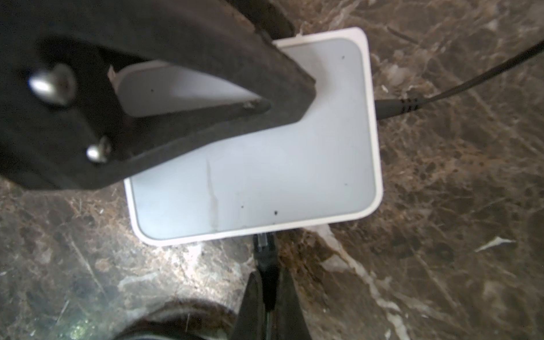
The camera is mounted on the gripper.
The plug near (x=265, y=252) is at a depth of 9 cm.
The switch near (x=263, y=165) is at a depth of 8 cm.
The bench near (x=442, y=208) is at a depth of 10 cm.
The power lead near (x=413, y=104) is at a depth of 10 cm.
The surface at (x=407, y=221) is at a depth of 10 cm.
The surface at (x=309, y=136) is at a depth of 8 cm.
